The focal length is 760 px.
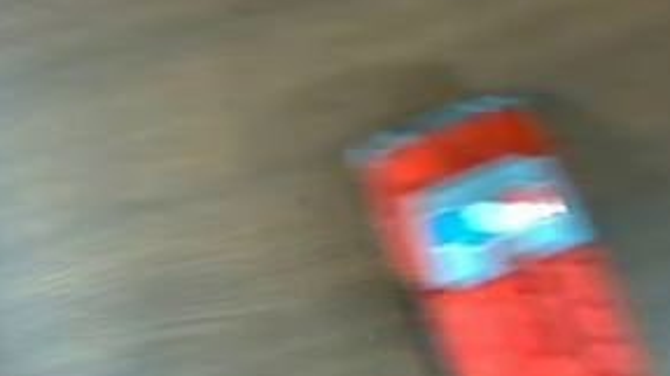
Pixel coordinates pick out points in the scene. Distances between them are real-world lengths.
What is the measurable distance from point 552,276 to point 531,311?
0.012 metres

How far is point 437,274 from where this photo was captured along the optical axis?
0.219 m

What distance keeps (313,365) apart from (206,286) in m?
0.049

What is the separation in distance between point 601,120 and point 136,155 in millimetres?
175

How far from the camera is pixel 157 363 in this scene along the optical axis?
288mm

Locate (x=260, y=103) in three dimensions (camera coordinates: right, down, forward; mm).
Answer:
(-28, -32, 283)

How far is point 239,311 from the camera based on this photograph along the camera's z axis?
287 millimetres

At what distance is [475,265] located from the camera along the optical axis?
0.217 metres

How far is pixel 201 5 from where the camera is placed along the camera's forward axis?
0.282m

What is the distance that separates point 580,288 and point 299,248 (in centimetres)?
10.8

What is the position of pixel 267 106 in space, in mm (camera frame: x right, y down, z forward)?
(-25, -31, 283)

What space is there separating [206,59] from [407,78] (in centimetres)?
7.6

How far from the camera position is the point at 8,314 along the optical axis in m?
0.288

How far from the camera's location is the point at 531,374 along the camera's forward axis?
0.216 metres

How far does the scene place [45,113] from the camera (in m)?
0.284

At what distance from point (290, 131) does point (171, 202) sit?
0.168ft

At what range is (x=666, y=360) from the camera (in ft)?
0.942

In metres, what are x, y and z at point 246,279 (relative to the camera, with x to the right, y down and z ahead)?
(-0.033, 0.033, 0.286)
